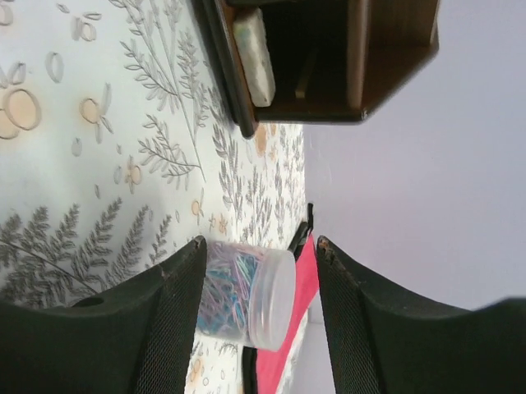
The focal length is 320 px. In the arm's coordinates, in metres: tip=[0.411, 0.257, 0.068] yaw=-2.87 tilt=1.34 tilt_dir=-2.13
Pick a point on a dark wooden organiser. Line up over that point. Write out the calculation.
Dark wooden organiser: pixel (364, 34)
Going straight down, the gripper lands at: (166, 233)
Error right in the image: about 0.048 m
Error up in the image: about 0.102 m
Image right, in the arm's axes = (cos(yaw), sin(yaw)) = (cos(-2.87), sin(-2.87)) = (-0.963, -0.268)
Image up, in the arm's axes = (-sin(yaw), cos(yaw)) = (0.268, -0.963)
Move = error right * image right + error up * image up = 0.048 * (-0.963, -0.268) + 0.102 * (0.268, -0.963) = (-0.019, -0.111) m
New position = tip + move = (0.411, 0.257) + (-0.019, -0.111) = (0.392, 0.146) m
Length of the move = sqrt((-0.019)^2 + (-0.111)^2) = 0.113 m
Lined up before the move (within 0.02 m)? 0.113 >= 0.02, so no
